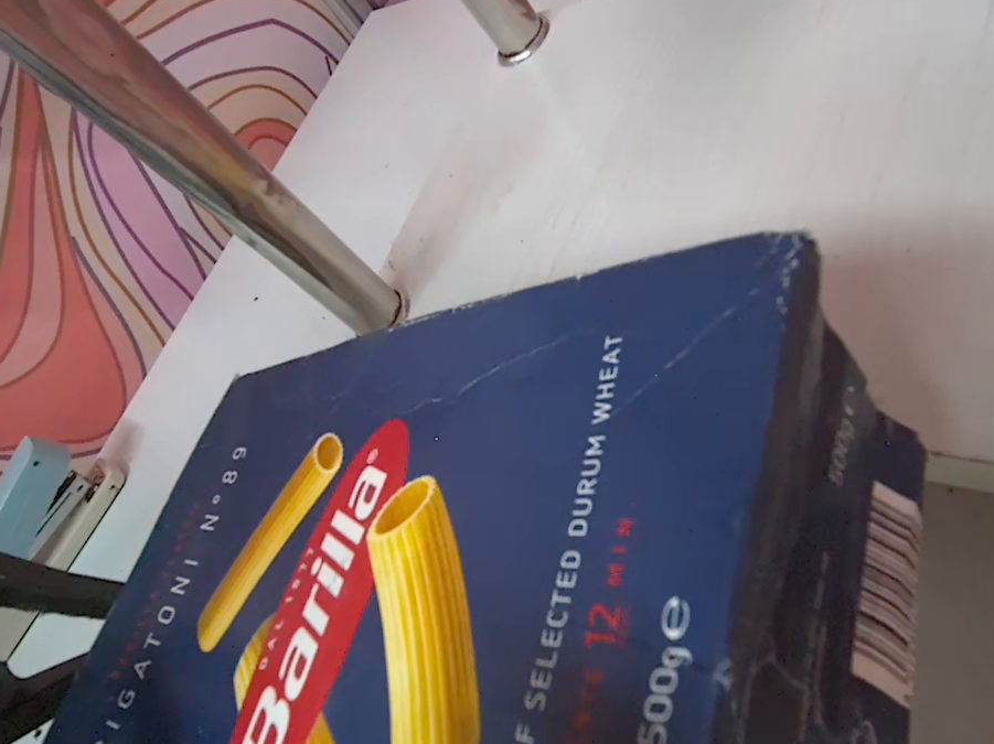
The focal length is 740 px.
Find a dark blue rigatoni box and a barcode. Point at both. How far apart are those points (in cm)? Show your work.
Dark blue rigatoni box: pixel (653, 443), depth: about 11.9 cm
Barcode: pixel (882, 664), depth: about 11.7 cm
Difference across the image: about 4.8 cm
Depth difference = 11.9 - 11.7 = 0.2 cm
Straight-line distance = sqrt(difference across the image^2 + depth difference^2) = sqrt(4.8^2 + 0.2^2) = 4.8 cm
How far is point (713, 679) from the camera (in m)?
0.091
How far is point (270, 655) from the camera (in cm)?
15.9
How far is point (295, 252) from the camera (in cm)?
29.4
